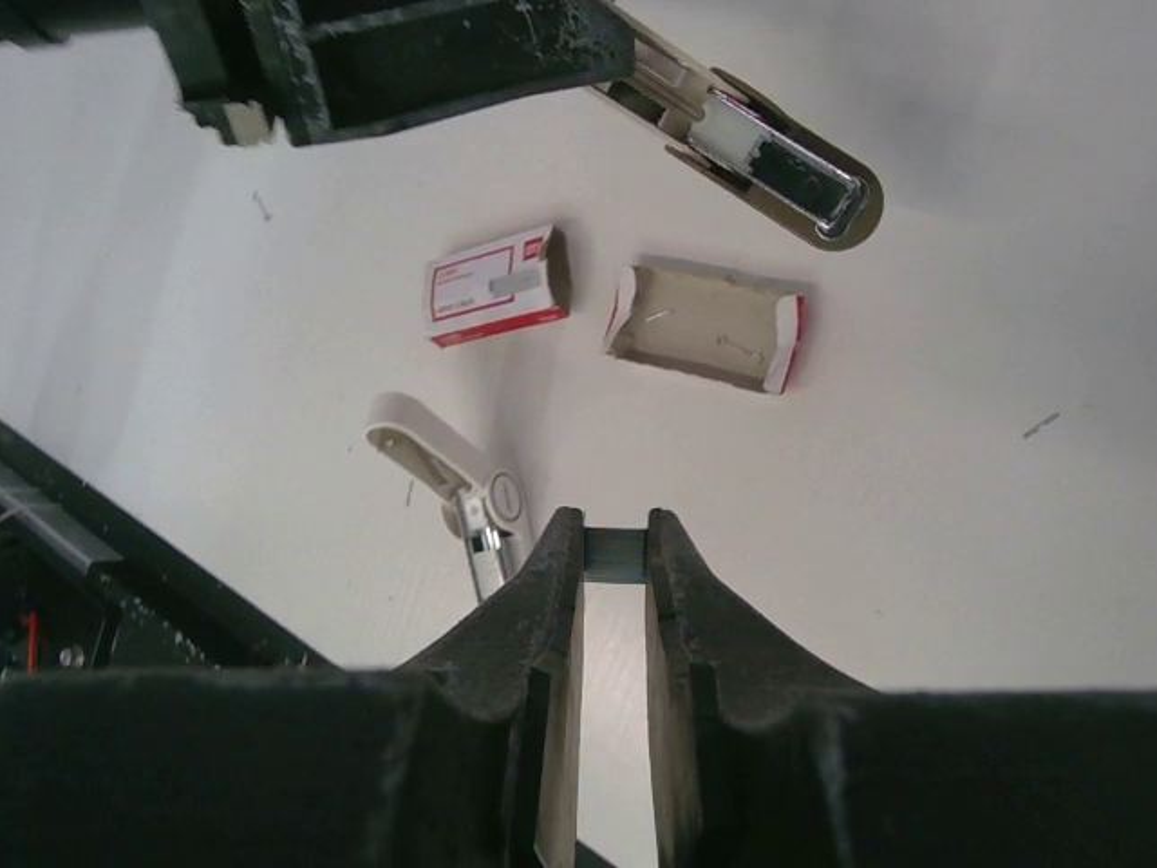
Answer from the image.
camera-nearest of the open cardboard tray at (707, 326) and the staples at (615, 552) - The staples
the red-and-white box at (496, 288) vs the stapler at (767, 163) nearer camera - The stapler
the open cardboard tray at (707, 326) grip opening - 4.3 cm
